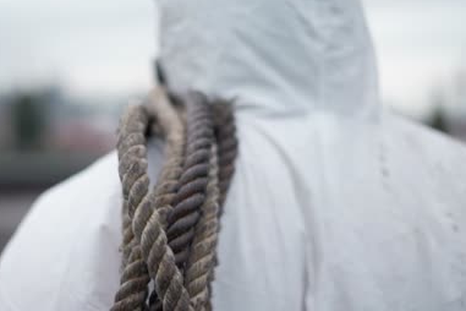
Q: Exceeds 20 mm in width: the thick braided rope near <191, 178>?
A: Yep.
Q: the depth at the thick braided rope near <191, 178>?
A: Approx. 42.0 in.
